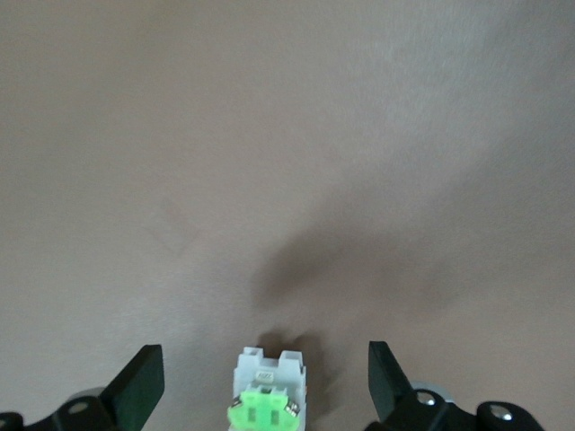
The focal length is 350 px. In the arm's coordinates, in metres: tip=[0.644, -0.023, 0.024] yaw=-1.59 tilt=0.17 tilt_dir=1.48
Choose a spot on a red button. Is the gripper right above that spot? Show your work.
Red button: pixel (268, 397)
Where the gripper would land: (281, 326)
Gap right in the picture ~ -0.002 m
Gap up in the picture ~ -0.027 m
Picture right, in the arm's axes = (cos(yaw), sin(yaw)) = (cos(-1.59), sin(-1.59)) = (-0.019, -1.000)
Picture up, in the arm's axes = (-sin(yaw), cos(yaw)) = (1.000, -0.019)
Move = gap right * picture right + gap up * picture up = -0.002 * (-0.019, -1.000) + (-0.027) * (1.000, -0.019) = (-0.027, 0.003) m
New position = tip + move = (0.644, -0.023) + (-0.027, 0.003) = (0.617, -0.020) m
Distance to move = sqrt((-0.027)**2 + 0.003**2) = 0.027 m
Lined up (within 0.02 m)? 0.027 >= 0.02, so no
